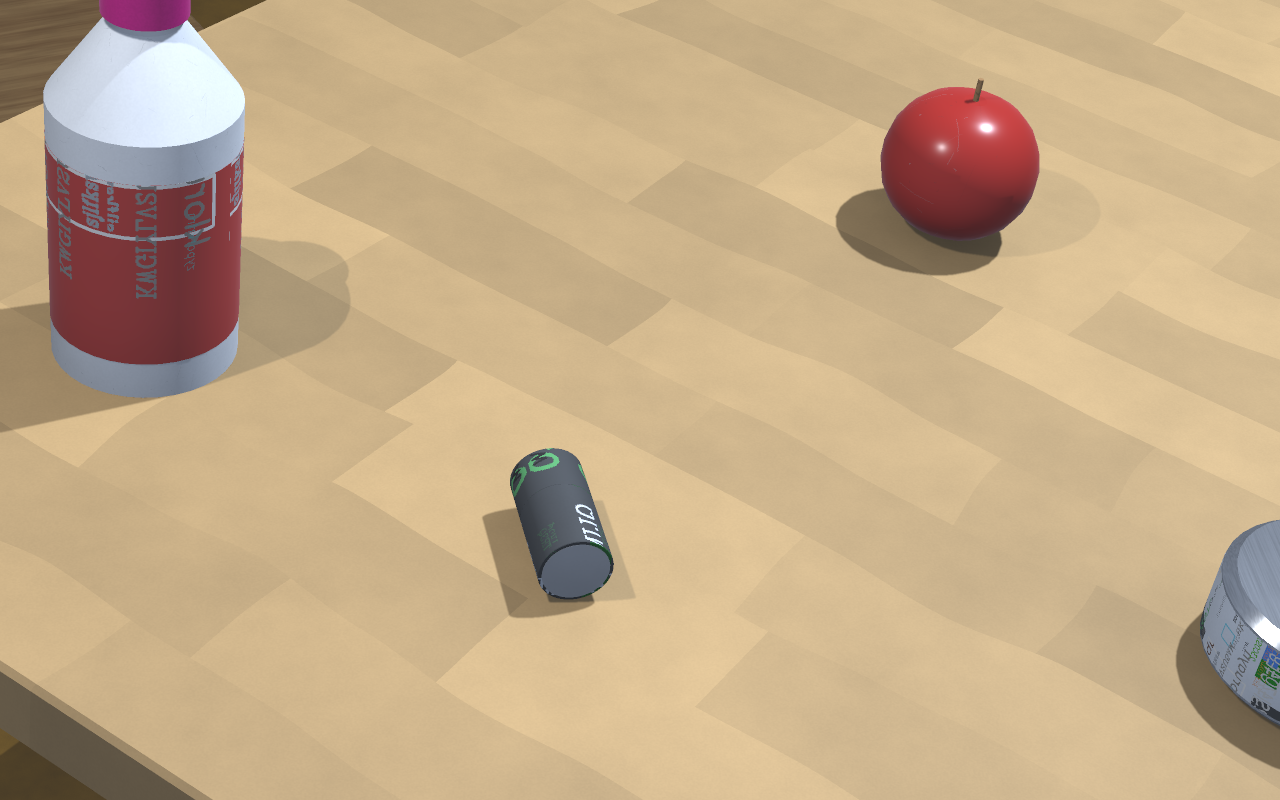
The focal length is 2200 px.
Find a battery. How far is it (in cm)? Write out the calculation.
Location: (561, 524)
Edge pixels: (525, 535), (596, 511)
Apparent size = √((596 − 525)² + (535 − 511)²) = 75 px
True size ≈ 2.5 cm
Depth = focal length × true size ÷ apparent size = 2200 × 2.5 ÷ 75 = 73.3 cm
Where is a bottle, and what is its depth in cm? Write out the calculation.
Location: (144, 204)
Edge pixels: (46, 199), (242, 199)
Apparent size = 242 − 46 = 196 px
True size ≈ 6.7 cm
Depth = focal length × true size ÷ apparent size = 2200 × 6.7 ÷ 196 = 75.2 cm
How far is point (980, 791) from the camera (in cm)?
69.7
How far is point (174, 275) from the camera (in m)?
0.771
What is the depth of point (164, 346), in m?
0.787
